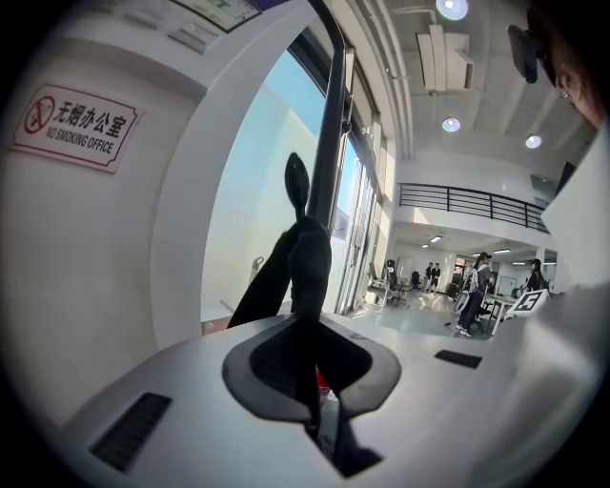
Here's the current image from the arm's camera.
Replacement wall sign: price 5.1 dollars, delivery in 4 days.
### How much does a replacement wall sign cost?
A replacement wall sign costs 5.1 dollars.

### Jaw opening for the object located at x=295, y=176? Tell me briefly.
That'd be about 1.9 centimeters.

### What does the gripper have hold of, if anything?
It seems to be holding a dark, spoon-shaped object upright between its black fingers.

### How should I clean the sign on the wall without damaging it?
Wipe it gently with a soft, damp cloth so the lettering doesn't get scratched.

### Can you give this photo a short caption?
Fisheye view of a bright, high-ceilinged office

